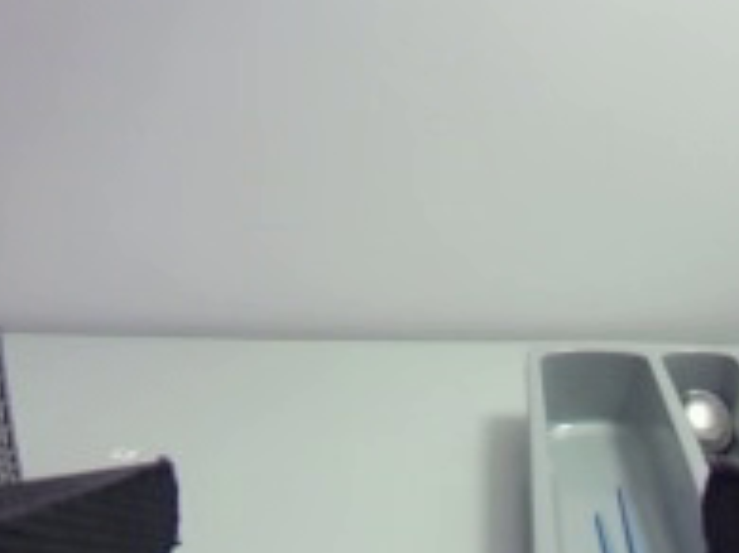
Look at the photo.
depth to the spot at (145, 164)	81.3 cm
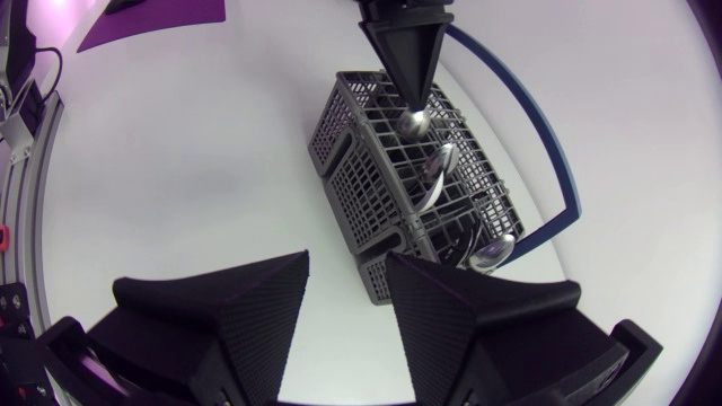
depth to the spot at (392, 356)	23.3 cm
